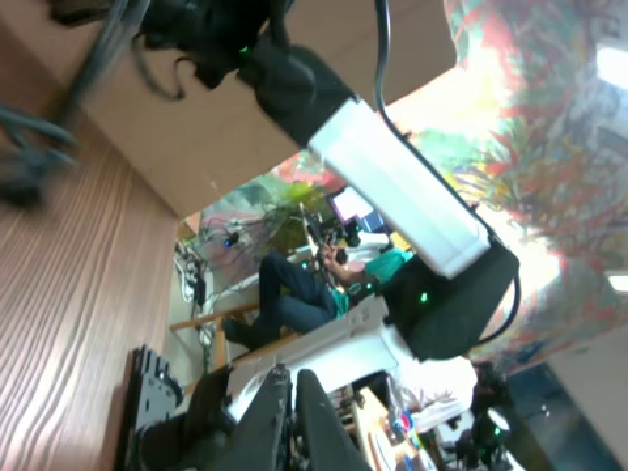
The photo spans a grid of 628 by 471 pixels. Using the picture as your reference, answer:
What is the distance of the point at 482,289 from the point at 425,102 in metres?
2.300

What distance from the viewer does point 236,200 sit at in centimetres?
264.7

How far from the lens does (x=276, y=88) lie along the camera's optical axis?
0.298 m

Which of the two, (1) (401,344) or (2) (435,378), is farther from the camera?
(2) (435,378)

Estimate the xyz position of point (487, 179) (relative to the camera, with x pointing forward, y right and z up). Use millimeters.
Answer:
(2769, 1115, 358)

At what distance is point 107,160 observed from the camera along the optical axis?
744mm

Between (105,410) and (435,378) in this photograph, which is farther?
(435,378)

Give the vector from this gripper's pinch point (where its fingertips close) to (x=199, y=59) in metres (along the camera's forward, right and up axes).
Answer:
(0.220, -0.082, 0.166)

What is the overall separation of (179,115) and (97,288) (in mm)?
366

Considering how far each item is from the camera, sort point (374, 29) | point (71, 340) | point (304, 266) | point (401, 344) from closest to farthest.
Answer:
point (401, 344) < point (71, 340) < point (374, 29) < point (304, 266)

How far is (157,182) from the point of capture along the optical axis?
86.0 cm

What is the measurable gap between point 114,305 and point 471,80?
2.386m

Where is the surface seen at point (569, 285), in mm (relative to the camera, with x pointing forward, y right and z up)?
(3329, 1975, -390)

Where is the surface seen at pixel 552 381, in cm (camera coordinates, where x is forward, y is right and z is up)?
(370.0, 205.6, -125.8)

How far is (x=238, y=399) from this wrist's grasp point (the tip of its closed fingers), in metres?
0.368

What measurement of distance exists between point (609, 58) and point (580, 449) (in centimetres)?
294.4

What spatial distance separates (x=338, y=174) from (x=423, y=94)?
7.585 ft

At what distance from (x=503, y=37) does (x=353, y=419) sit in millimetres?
2085

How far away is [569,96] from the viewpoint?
2484 mm

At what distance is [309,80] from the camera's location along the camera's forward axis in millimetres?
299

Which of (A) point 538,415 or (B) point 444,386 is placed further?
(A) point 538,415

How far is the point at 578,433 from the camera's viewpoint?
11.371ft

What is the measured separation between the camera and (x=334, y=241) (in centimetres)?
237.6

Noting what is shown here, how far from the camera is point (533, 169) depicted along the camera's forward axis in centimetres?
274.5

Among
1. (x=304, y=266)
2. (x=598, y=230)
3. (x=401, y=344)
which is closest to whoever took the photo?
(x=401, y=344)

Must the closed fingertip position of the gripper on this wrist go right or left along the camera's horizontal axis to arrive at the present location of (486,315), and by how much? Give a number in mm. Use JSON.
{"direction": "right", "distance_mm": 158}

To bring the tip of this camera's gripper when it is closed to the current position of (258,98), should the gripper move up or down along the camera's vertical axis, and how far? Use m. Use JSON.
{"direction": "up", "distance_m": 0.133}
